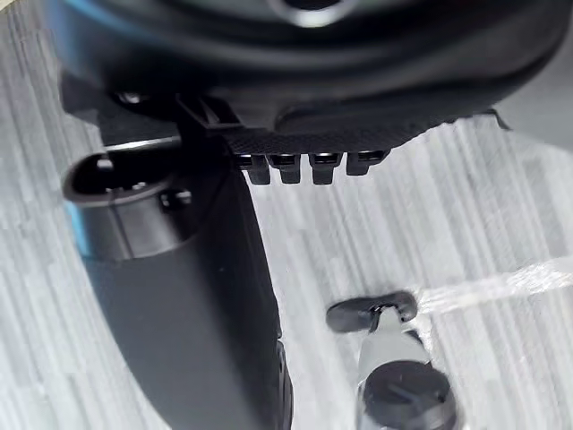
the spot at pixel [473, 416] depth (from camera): 58.9 cm
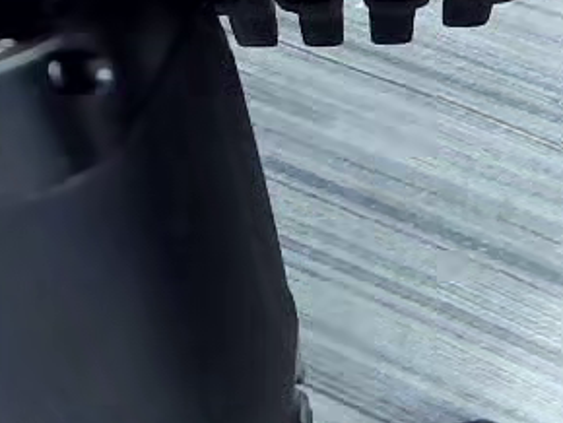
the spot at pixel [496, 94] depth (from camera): 56.5 cm
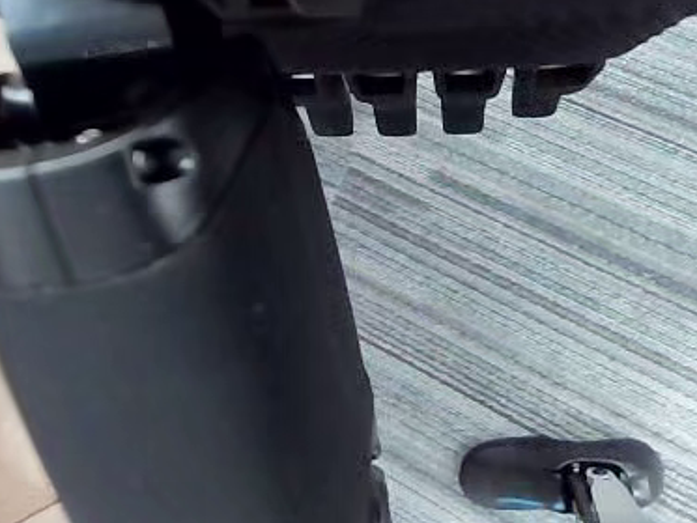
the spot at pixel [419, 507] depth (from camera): 62.2 cm
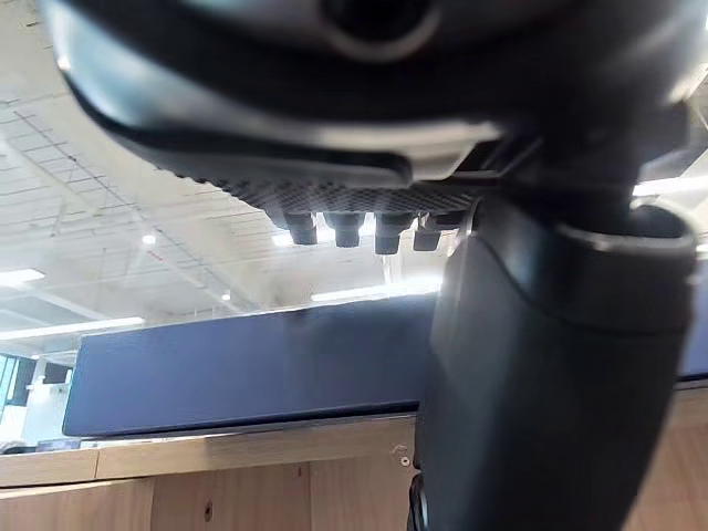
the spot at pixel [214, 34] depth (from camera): 4.0 cm
